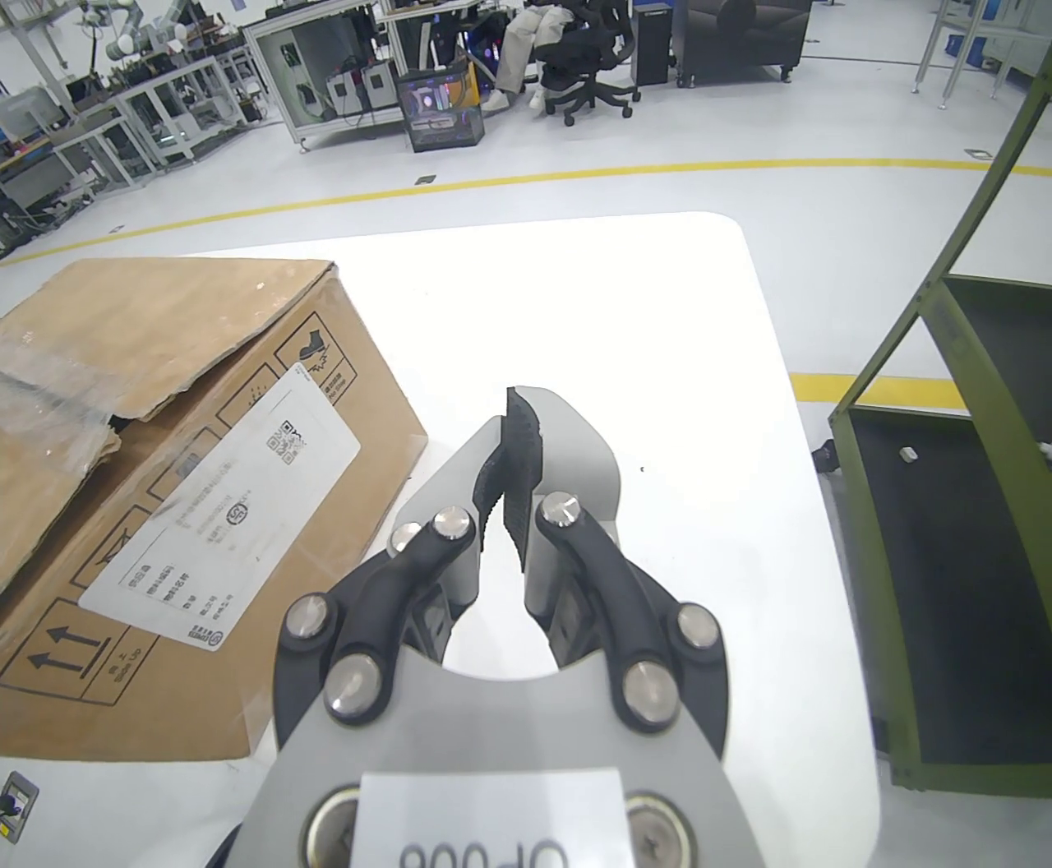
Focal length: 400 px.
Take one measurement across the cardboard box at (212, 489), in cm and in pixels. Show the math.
Real span ≈ 28.0 cm
Endpoints: (212, 260), (212, 759)
Apparent span = 759 − 260 = 499 px
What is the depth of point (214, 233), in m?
2.368
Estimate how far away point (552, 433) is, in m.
0.104
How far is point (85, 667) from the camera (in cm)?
13.2
